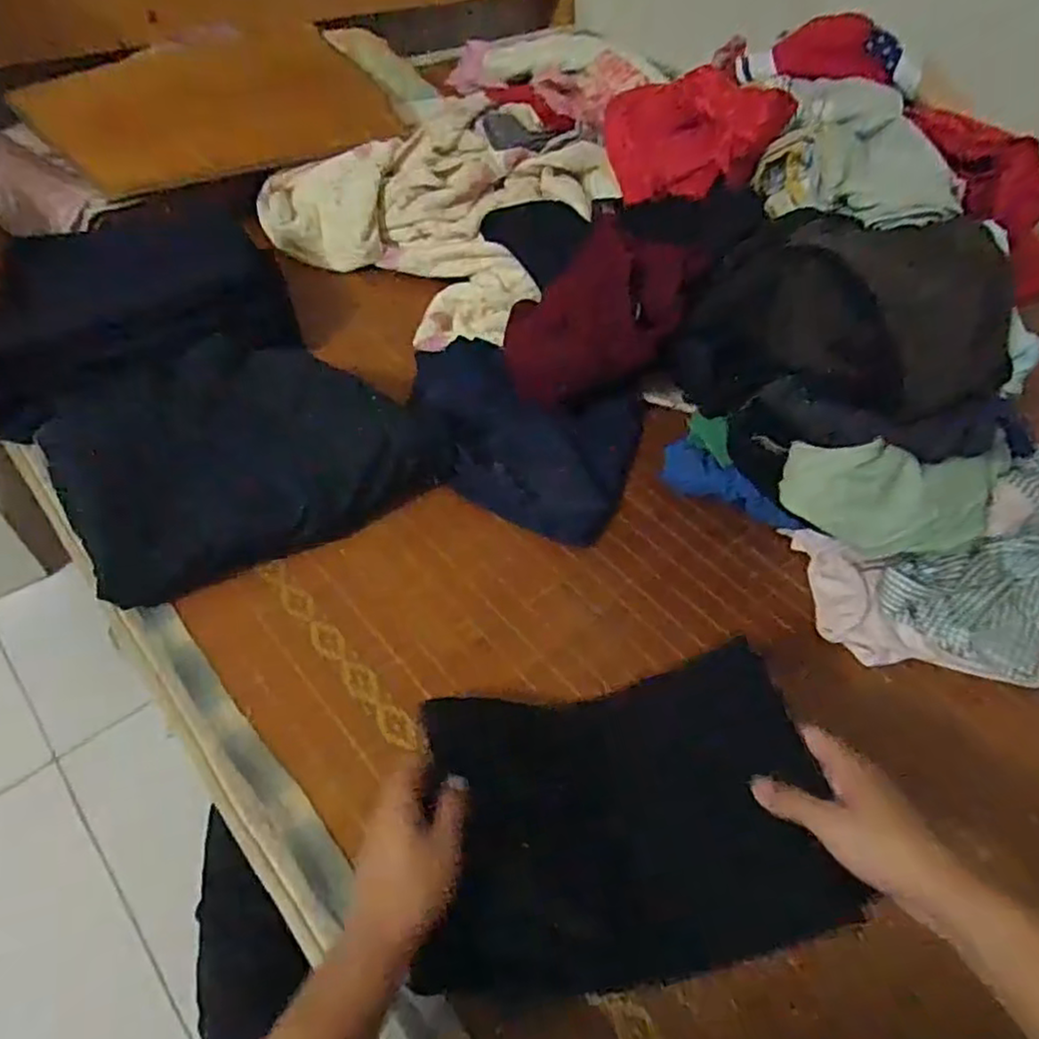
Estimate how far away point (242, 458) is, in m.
0.749
